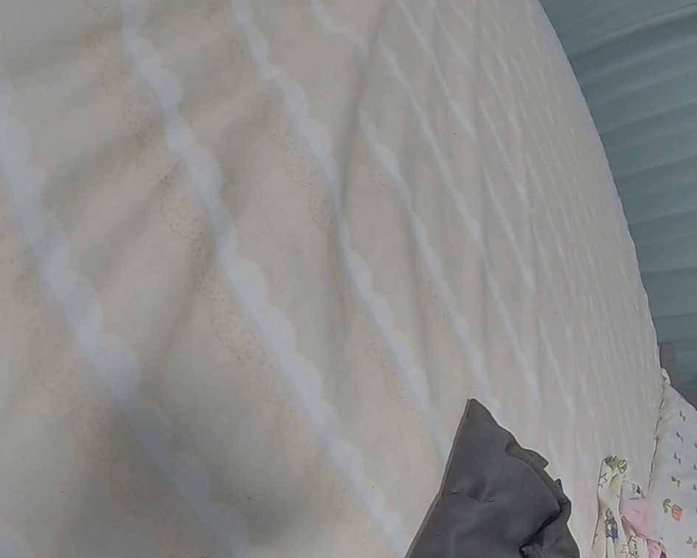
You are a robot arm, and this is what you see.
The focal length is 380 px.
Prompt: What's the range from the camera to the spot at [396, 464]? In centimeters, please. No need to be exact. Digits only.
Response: 22

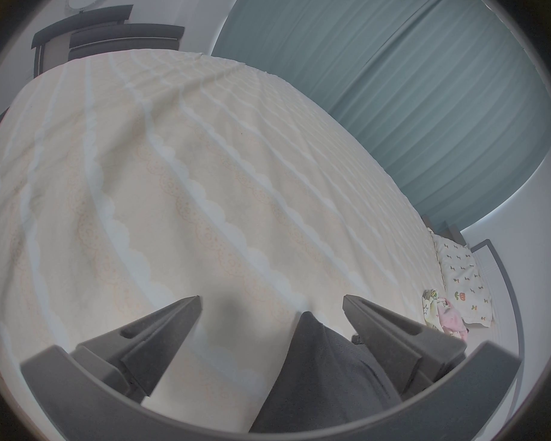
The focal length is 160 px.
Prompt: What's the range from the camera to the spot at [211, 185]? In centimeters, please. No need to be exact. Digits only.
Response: 14

